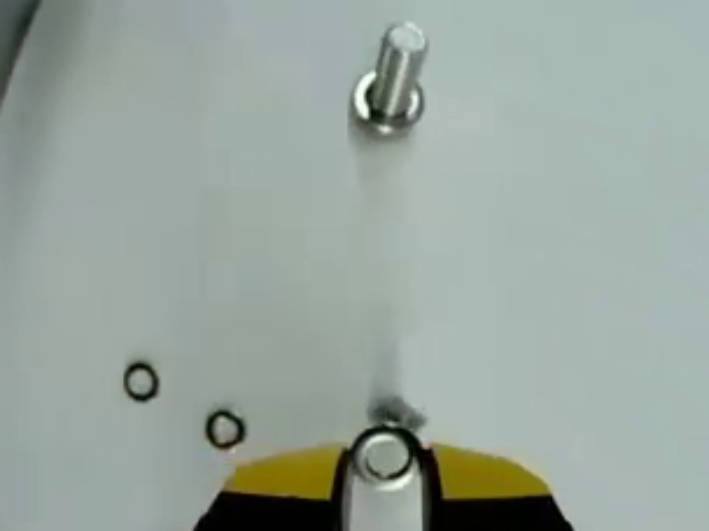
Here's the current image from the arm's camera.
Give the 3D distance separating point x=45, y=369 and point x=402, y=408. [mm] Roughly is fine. 175 mm
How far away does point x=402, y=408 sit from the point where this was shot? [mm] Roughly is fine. 215 mm
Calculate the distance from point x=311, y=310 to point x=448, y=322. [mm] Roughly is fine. 64 mm
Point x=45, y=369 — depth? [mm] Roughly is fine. 209 mm
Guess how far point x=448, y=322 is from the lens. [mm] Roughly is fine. 228 mm
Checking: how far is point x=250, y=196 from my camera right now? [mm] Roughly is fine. 234 mm
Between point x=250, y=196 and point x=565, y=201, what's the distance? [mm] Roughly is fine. 162 mm
